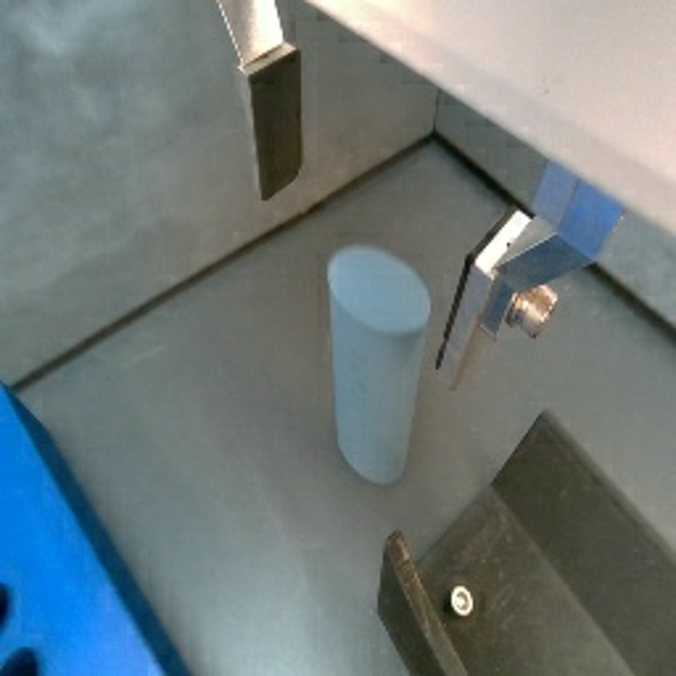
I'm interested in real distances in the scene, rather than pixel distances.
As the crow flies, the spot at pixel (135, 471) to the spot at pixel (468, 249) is 25 cm.
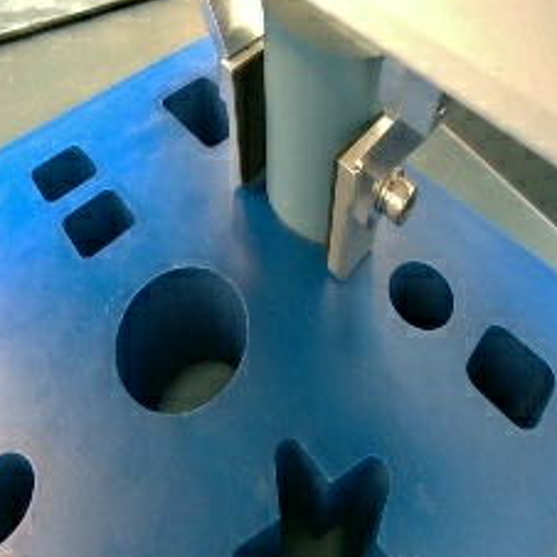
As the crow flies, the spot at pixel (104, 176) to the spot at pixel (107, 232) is 2 cm.
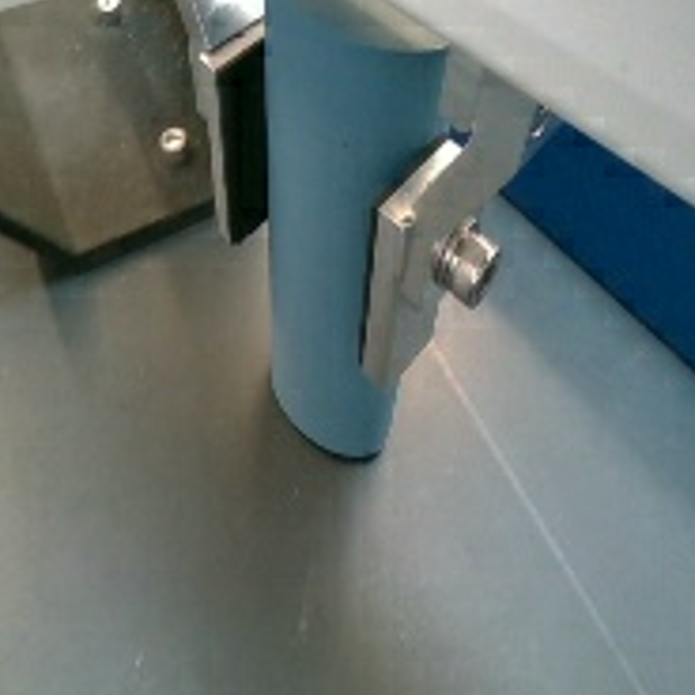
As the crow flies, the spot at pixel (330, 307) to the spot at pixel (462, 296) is 4 cm.
